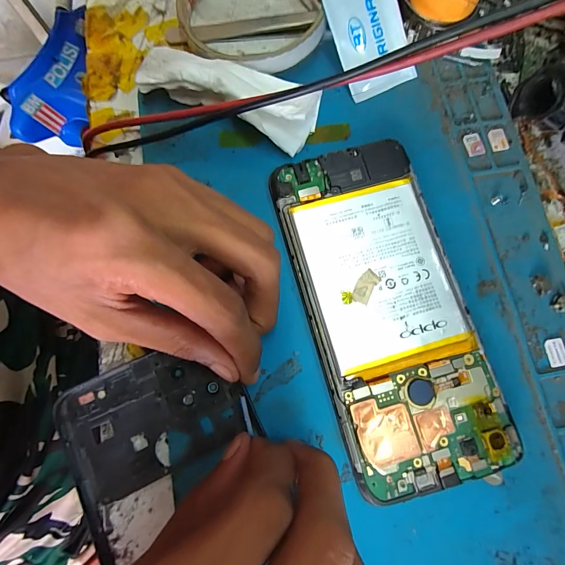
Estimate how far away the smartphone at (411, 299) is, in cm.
15.0
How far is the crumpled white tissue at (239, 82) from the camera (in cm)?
16.3
